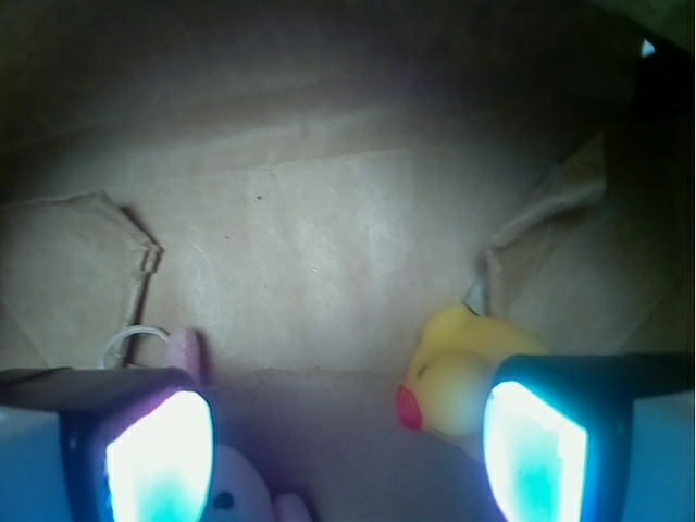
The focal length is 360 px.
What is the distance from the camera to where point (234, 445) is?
0.329 feet

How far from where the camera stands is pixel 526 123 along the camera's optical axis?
10.0cm

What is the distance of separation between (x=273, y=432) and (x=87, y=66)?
0.388 feet

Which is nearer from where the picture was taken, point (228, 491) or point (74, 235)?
point (228, 491)

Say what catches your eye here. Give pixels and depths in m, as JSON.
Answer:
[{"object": "yellow duck", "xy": [462, 369], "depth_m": 0.073}]

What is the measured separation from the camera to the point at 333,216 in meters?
0.105

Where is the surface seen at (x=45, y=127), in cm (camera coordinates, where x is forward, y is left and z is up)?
(11.1, 9.5, 4.6)

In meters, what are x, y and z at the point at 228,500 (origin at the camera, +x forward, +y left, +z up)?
(0.079, 0.023, -0.053)

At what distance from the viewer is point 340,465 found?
0.097 m

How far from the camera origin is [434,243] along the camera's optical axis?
0.101 metres

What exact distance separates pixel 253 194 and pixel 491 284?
0.073 metres

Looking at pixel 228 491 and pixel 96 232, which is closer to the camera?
pixel 228 491

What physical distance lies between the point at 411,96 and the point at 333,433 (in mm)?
99

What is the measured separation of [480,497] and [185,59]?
0.479 feet

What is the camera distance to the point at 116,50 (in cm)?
9.5

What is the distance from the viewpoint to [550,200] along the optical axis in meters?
0.082

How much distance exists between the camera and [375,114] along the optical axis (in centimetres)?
10.6
